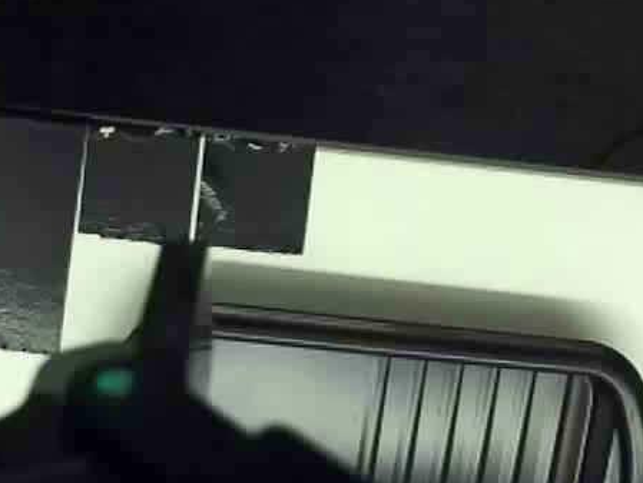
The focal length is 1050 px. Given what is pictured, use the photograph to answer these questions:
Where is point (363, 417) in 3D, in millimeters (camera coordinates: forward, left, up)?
(496, -19, -81)

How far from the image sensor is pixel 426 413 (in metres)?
0.50

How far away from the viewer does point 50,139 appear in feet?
1.51

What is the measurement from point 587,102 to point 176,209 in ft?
2.95

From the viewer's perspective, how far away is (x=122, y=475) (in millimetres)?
106

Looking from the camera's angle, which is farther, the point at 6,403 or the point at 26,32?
the point at 26,32

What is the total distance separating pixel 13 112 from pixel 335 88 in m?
0.80

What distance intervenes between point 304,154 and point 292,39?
30.14 inches

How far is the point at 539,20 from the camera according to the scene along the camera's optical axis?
1238 mm

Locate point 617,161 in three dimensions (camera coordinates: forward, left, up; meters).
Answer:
(1.296, -0.362, 0.100)

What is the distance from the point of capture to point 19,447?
114 mm

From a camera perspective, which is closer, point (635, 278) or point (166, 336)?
point (166, 336)

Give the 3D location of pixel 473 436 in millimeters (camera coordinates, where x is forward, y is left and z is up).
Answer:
(505, -71, -90)

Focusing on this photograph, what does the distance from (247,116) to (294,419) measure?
77.9cm

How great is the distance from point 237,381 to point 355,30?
2.629 ft

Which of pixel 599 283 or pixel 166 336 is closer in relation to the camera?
pixel 166 336

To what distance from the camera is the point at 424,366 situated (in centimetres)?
49.3

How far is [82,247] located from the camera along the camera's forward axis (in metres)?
0.47

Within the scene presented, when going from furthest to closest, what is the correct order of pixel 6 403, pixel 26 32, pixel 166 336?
pixel 26 32, pixel 6 403, pixel 166 336

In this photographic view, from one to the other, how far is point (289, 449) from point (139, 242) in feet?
1.26

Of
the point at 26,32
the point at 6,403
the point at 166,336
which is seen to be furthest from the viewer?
the point at 26,32

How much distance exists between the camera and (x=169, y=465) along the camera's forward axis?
0.10 metres

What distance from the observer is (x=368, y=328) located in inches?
18.72
